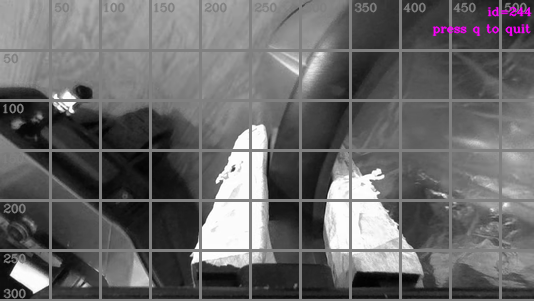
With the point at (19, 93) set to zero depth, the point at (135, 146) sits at 82 millimetres.
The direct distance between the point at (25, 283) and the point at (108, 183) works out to 205 millimetres.
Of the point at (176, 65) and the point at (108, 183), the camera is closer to the point at (108, 183).
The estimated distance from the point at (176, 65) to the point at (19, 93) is 216 millimetres.
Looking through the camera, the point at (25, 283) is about 370 millimetres away.
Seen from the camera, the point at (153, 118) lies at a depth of 453 millimetres.
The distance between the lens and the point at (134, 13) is 451 millimetres.
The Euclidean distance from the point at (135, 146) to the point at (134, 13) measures 230 millimetres.
